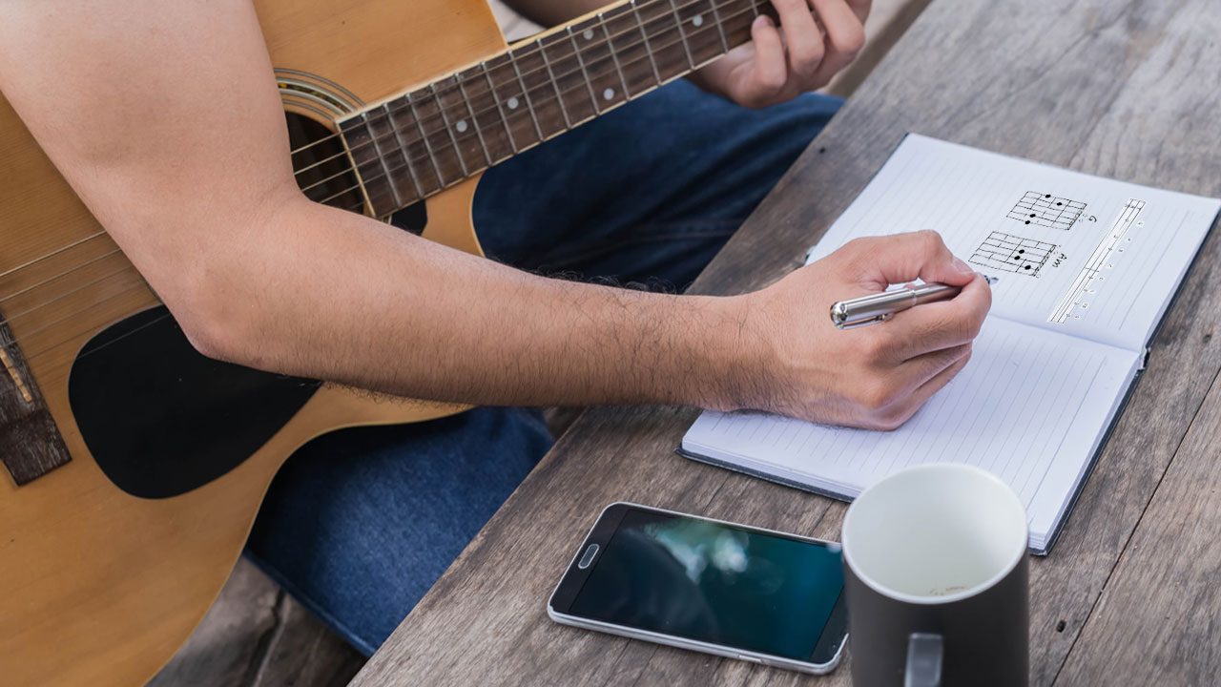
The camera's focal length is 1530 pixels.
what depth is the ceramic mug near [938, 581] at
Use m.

0.659

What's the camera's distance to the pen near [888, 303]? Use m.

0.794

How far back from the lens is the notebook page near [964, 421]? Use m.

0.811

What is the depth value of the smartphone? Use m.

0.753

